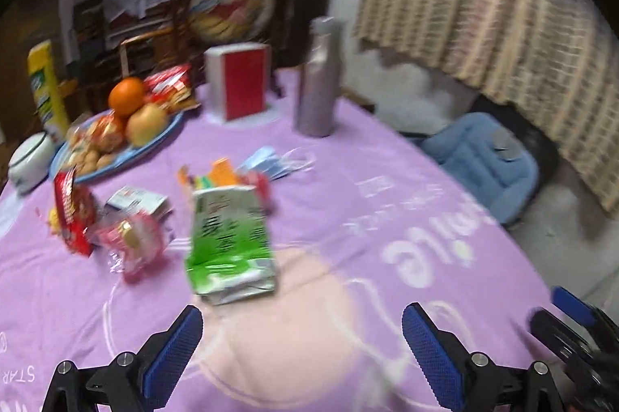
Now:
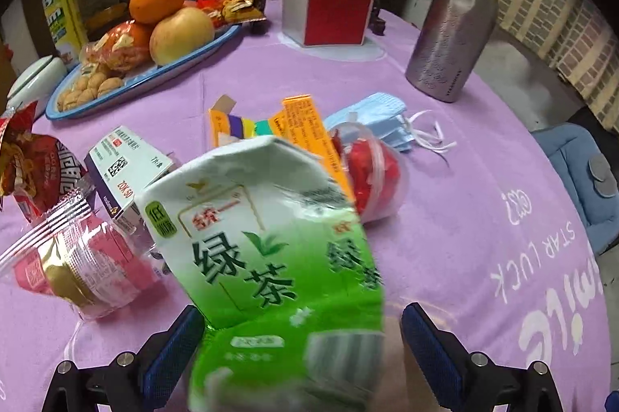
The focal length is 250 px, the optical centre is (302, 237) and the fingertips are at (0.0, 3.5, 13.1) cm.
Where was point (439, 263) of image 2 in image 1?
[307, 224]
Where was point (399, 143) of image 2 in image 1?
[279, 171]
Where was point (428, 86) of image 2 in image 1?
[306, 130]
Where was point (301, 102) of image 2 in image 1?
[222, 162]
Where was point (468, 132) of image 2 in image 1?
[336, 152]
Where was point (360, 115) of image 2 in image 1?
[250, 163]
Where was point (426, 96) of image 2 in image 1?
[305, 137]
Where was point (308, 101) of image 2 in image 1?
[226, 161]
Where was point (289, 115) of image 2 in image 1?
[217, 170]
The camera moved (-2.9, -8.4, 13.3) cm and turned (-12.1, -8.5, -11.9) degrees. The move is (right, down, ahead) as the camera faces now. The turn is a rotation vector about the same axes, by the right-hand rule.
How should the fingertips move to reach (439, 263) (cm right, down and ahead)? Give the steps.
Match in image 1: (307, 224)
Lens distortion: large, but it has little effect on this depth
Corrected for the turn = (307, 224) rotated by (12.1, 8.5, 11.9) degrees = (354, 175)
Disparity in y = 175 - 263 = -88 px
Pixels from centre = 175 - 237 = -62 px
Depth = (focal length × move down - pixels from centre × move ahead) / disparity = (250 × (-8.4) - (-62) × 13.3) / (-88) = (-2100 - (-824.6)) / (-88) = -1275.4 / (-88) = 14.5 cm
Right of the camera ≈ 8.9 cm
Down from the camera ≈ 1.7 cm
Offset = (right, down, depth) - fingertips = (8.9, 1.7, 14.5) - (0.0, 3.5, 13.1) = (8.9, -1.8, 1.4) cm
If I closed now, would that point be between the fingertips? no
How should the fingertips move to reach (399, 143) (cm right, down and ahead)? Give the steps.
Match in image 1: (279, 171)
Lens distortion: too large to triangulate
Depth ≈ 16.2 cm
Right of the camera ≈ 7.0 cm
Down from the camera ≈ -6.8 cm
Offset = (right, down, depth) - fingertips = (7.0, -6.8, 16.2) - (0.0, 3.5, 13.1) = (7.0, -10.3, 3.1) cm
If I closed now, would that point be between the fingertips? no
